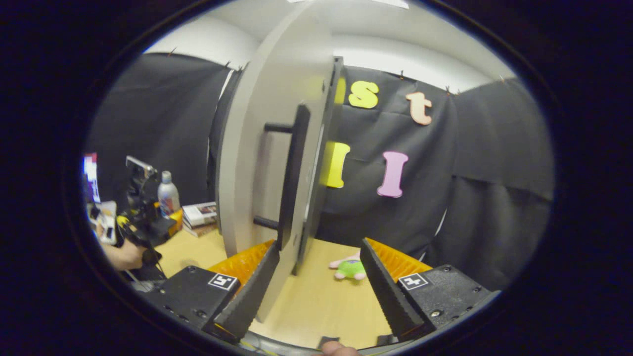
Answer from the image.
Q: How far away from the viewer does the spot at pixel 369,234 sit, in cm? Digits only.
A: 96.9
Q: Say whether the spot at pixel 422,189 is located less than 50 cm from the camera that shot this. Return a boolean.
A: false
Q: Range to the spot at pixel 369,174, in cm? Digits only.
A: 92.1
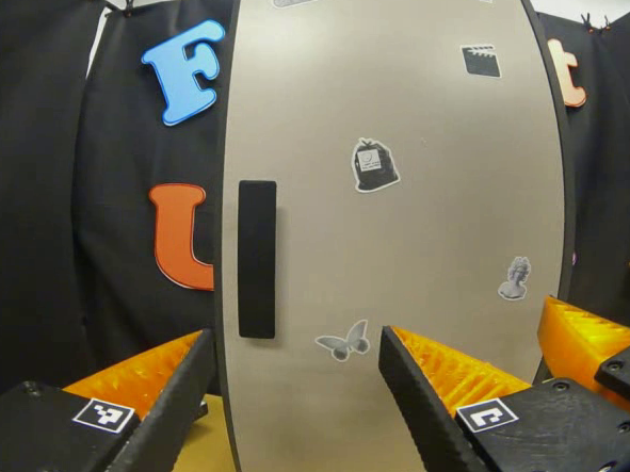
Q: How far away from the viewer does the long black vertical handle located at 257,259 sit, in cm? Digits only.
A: 28.4
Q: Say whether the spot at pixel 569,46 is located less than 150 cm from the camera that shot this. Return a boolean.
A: true
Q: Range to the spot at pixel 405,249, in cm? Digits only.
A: 28.2
